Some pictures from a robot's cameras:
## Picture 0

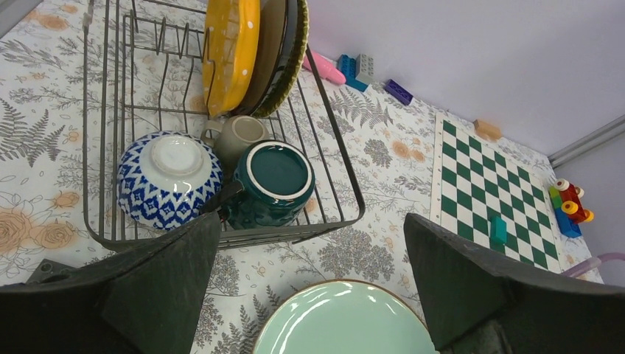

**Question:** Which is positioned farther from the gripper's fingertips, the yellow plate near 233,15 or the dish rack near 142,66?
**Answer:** dish rack

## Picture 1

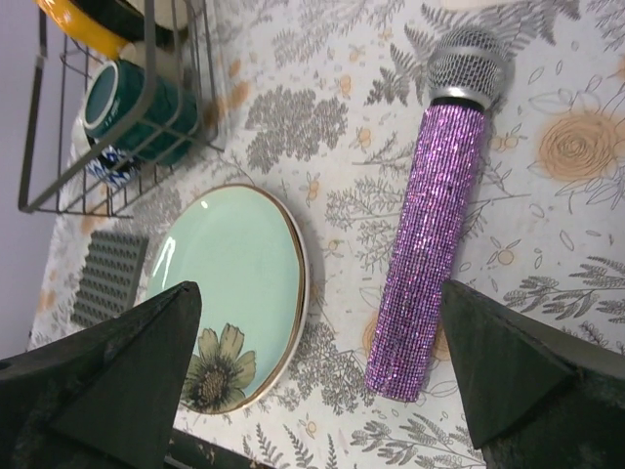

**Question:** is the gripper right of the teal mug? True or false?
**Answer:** true

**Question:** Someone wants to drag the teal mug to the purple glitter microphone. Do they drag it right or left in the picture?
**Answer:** right

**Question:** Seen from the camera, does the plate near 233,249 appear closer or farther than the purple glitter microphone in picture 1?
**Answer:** farther

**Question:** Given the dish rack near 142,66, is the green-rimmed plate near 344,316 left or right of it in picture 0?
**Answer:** right

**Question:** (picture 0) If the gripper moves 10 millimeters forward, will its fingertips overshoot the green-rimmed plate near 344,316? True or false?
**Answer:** false

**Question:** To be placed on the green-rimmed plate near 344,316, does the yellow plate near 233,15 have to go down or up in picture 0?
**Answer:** down

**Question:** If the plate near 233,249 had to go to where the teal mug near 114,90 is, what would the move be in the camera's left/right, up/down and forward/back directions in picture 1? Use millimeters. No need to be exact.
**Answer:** 105 left, then 146 up, then 17 back

